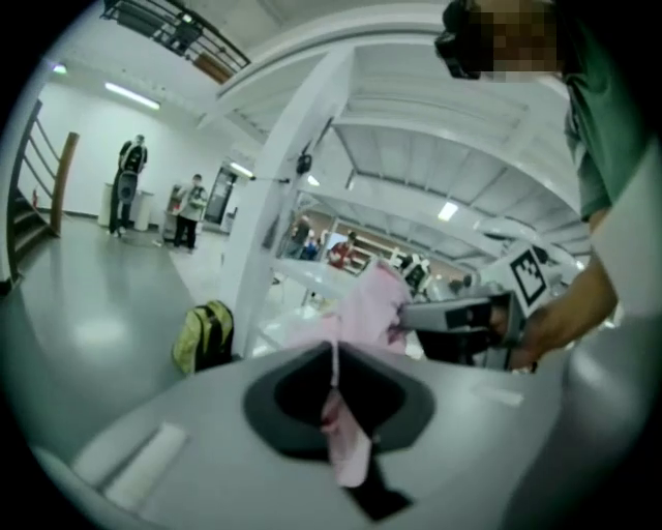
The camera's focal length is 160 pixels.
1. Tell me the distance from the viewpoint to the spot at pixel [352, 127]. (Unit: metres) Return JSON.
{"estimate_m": 0.662}
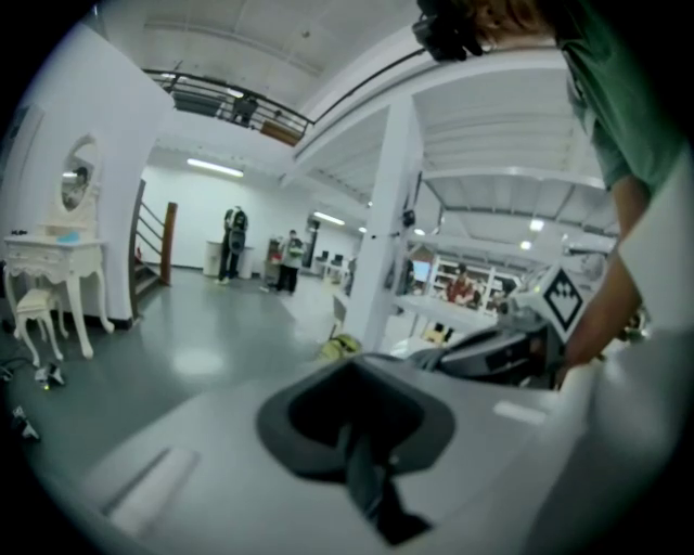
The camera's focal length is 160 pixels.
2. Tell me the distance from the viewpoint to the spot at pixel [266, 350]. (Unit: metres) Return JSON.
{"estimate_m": 1.325}
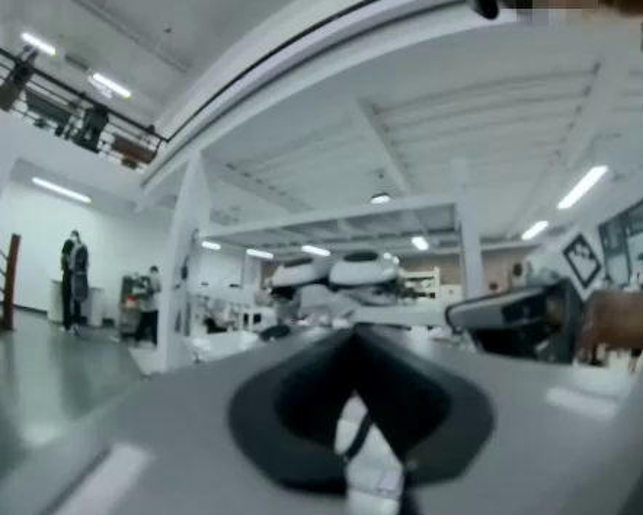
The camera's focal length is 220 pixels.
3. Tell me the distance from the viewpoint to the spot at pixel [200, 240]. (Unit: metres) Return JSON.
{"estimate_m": 1.819}
